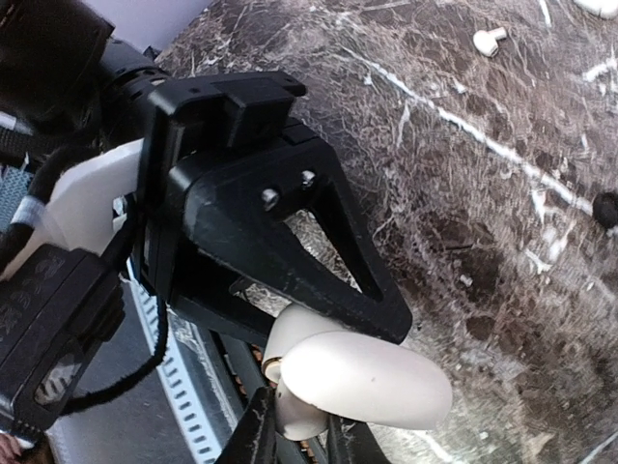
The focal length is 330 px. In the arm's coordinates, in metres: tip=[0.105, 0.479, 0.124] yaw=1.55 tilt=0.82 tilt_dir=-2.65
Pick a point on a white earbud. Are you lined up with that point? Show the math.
White earbud: at (486, 39)
Where the gripper would land if it went straight down: (301, 401)
Error right in the picture ≈ 0.100 m
Error up in the picture ≈ 0.205 m
Picture right, in the arm's axes = (cos(yaw), sin(yaw)) = (cos(1.55), sin(1.55)) = (0.021, 1.000)
Picture up, in the arm's axes = (-sin(yaw), cos(yaw)) = (-1.000, 0.021)
Move = error right × picture right + error up × picture up = 0.100 × (0.021, 1.000) + 0.205 × (-1.000, 0.021) = (-0.203, 0.104) m
Target = tip + move = (0.105, 0.479) + (-0.203, 0.104) = (-0.098, 0.583) m
Distance to move = √((-0.203)² + 0.104²) = 0.228 m
Lined up (within 0.02 m)? 0.228 ≥ 0.02, so no
